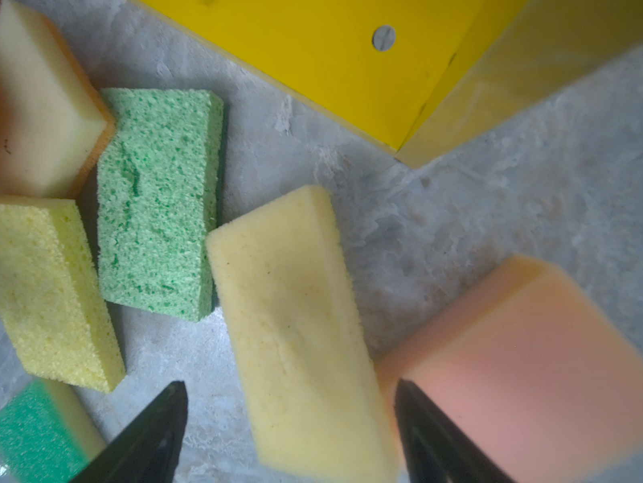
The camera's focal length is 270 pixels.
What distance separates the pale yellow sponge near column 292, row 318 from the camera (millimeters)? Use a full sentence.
The pale yellow sponge near column 292, row 318 is at a depth of 119 mm.
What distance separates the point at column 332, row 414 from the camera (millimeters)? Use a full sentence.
The point at column 332, row 414 is at a depth of 118 mm.
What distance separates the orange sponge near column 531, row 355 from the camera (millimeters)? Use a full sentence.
The orange sponge near column 531, row 355 is at a depth of 115 mm.
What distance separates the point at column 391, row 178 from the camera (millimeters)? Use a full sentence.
The point at column 391, row 178 is at a depth of 142 mm.
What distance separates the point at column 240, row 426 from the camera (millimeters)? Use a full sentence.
The point at column 240, row 426 is at a depth of 171 mm.
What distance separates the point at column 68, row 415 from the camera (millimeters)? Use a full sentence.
The point at column 68, row 415 is at a depth of 176 mm.
